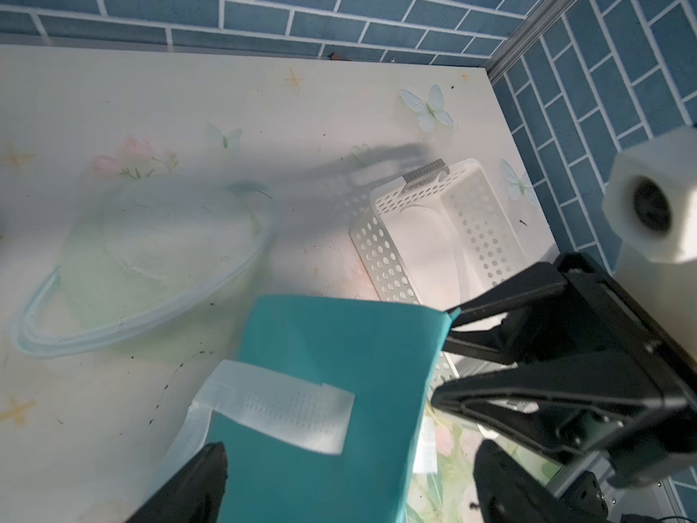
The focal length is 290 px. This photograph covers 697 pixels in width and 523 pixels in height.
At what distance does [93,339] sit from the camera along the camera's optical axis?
0.879 ft

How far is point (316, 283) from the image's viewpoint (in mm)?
372

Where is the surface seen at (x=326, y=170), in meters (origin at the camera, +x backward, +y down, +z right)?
(-0.422, -0.117, -0.032)

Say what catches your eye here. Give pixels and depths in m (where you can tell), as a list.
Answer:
- ice pack (156, 259): 0.306 m
- white perforated basket (430, 236): 0.468 m
- teal fabric (338, 344)

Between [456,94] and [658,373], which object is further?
[456,94]

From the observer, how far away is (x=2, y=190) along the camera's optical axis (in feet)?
0.893

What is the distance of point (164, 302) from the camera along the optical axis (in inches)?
11.74

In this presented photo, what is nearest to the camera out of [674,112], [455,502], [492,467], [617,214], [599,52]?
[492,467]

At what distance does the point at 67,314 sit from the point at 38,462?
115 millimetres

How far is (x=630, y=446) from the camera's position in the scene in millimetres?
122

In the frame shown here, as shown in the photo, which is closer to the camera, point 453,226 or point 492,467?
point 492,467

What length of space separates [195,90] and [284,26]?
0.157 meters

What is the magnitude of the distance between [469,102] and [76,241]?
662 millimetres

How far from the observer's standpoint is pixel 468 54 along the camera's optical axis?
2.090 feet

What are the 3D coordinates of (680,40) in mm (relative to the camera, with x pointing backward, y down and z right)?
(-458, -306, 493)

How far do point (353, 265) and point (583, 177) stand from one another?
521 mm

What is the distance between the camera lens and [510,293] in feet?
0.519

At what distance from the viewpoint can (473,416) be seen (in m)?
0.149
